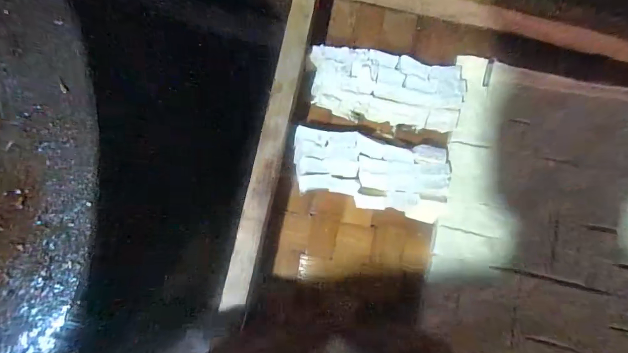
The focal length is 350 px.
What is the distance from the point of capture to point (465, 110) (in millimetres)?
419

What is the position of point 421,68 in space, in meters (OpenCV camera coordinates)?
(0.123, -0.123, 0.405)

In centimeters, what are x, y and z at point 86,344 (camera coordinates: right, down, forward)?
(-28.6, 21.1, 44.5)

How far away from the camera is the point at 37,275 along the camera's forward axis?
0.429 m

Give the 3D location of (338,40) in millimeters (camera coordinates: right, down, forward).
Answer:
(31, -169, 441)

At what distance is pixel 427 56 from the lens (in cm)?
44.8

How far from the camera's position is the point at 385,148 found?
1.292ft

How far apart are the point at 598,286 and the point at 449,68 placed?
0.971ft

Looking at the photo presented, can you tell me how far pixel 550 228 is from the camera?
0.412 meters

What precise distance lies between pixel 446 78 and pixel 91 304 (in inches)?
20.19

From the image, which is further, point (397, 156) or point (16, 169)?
point (16, 169)

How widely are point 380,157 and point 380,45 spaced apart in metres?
0.154

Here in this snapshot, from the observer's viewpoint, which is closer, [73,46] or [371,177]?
[371,177]

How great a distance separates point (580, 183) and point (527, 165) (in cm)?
6.2

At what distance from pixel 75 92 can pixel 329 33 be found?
330 millimetres

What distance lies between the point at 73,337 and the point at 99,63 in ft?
1.129

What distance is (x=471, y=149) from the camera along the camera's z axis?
16.51 inches

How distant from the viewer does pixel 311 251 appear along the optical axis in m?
0.407

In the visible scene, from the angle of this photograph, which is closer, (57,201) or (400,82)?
(400,82)

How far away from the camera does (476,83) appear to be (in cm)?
41.9

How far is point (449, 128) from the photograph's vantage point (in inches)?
15.97
